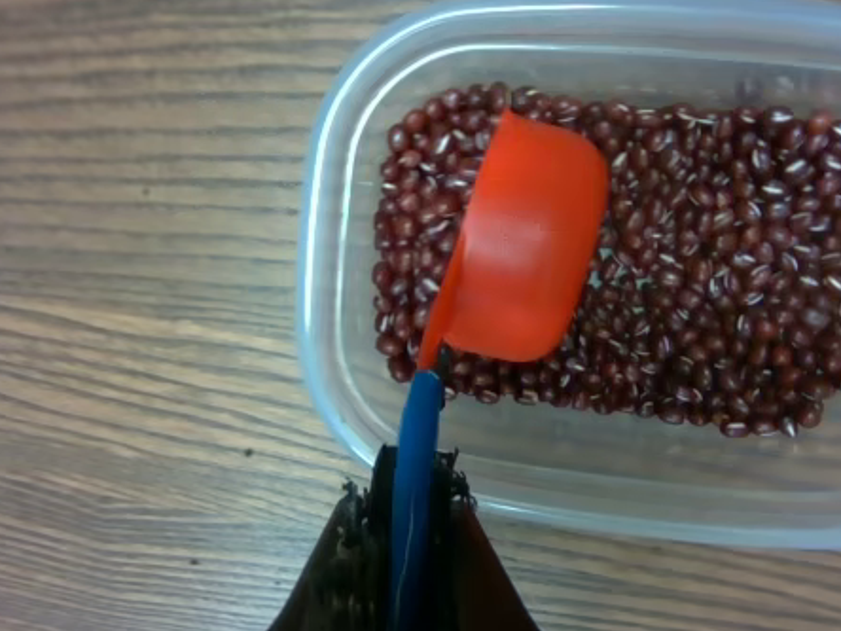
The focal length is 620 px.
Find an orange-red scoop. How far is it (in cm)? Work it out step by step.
Pixel: (516, 277)
Edge pixels: (487, 356), (566, 130)
Apparent size = √((566 − 487)² + (356 − 130)²) = 239 px
Physical size ≈ 6.1 cm
Depth = focal length × physical size ÷ apparent size = 620 × 6.1 ÷ 239 = 15.8 cm
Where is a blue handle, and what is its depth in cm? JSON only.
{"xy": [419, 419], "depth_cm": 8.9}
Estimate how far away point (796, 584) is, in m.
0.212
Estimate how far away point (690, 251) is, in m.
0.173
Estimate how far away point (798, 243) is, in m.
0.165
